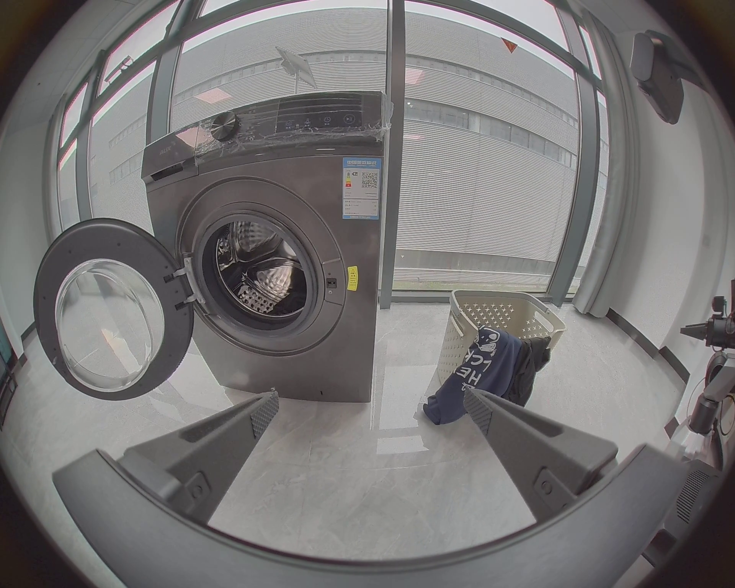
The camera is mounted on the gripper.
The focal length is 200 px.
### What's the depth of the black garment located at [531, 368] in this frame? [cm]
44.5 cm

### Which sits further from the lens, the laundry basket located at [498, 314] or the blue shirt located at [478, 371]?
The laundry basket

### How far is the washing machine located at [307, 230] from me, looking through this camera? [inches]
14.7 in

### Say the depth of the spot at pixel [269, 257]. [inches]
27.5 in

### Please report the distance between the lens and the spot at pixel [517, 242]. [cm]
118.4 cm

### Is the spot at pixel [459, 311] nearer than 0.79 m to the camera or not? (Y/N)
Y

